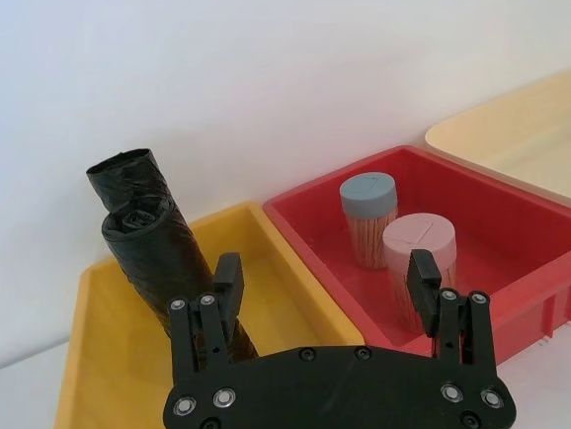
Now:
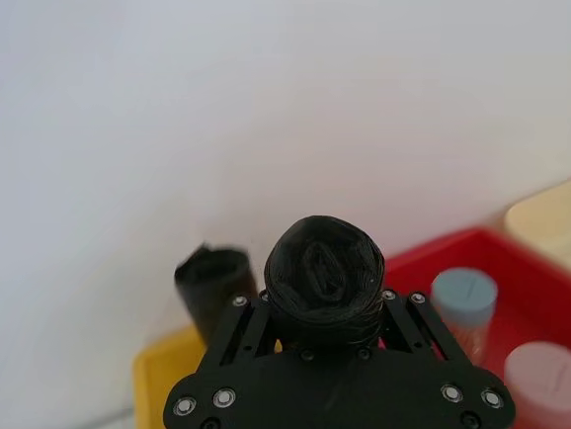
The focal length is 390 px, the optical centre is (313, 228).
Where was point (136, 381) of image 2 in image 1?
[83, 286]
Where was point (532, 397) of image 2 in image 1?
[400, 249]
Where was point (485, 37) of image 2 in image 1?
out of view
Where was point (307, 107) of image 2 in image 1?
[204, 29]
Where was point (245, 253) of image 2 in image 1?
[148, 149]
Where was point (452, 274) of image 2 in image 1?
[361, 177]
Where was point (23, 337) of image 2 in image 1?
out of view
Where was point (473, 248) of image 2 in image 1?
[398, 166]
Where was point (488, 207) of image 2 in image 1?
[410, 127]
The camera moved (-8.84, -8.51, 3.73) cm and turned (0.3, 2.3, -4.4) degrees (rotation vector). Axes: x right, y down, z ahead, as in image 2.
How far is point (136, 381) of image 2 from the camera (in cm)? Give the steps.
In image 1: (83, 286)
Lens distortion: small
With the camera's turn undone = (83, 286) rotated by (-0.3, -2.3, 4.4) degrees = (57, 271)
Disparity in y = 271 - 381 = -110 px
Pixels from centre = 271 - 228 = 43 px
Depth = (focal length * move down - pixels from centre * move ahead) / disparity = (390 * (-8.51) - 43 * 3.73) / (-110) = (-3318.9 - 160.39) / (-110) = -3479.29 / (-110) = 31.6 cm
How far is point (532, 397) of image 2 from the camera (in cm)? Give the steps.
In image 1: (400, 249)
Lens distortion: small
With the camera's turn undone = (400, 249) rotated by (-0.3, -2.3, 4.4) degrees = (382, 257)
Disparity in x = 382 - 532 = -150 px
Pixels from centre = 382 - 313 = 69 px
Depth = (focal length * move right - pixels from centre * move ahead) / disparity = (390 * (-8.84) - 69 * 3.73) / (-150) = (-3447.6 - 257.37) / (-150) = -3704.97 / (-150) = 24.7 cm
